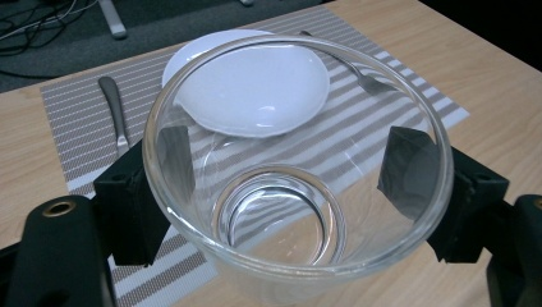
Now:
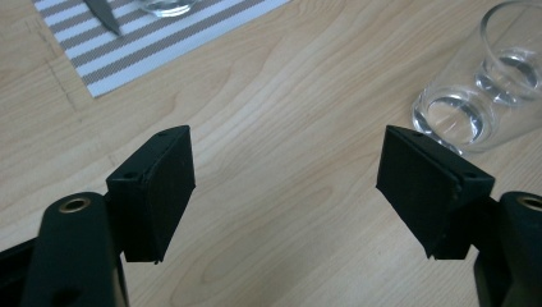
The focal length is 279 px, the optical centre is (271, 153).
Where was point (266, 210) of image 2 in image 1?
out of view
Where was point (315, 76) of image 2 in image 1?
out of view
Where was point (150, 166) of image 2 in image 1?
on the gripper
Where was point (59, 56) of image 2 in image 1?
hidden
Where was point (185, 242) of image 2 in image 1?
out of view
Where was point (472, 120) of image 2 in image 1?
out of view
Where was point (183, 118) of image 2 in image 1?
out of view
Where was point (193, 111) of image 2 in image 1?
out of view
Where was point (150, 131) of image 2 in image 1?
out of view
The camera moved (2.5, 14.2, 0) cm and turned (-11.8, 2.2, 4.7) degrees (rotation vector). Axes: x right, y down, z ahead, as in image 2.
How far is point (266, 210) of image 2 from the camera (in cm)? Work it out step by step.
In image 1: out of view, so can't triangulate
Estimated depth ≈ 19.2 cm
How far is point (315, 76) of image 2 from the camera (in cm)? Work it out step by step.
In image 1: out of view, so can't triangulate
Estimated depth ≈ 24.0 cm
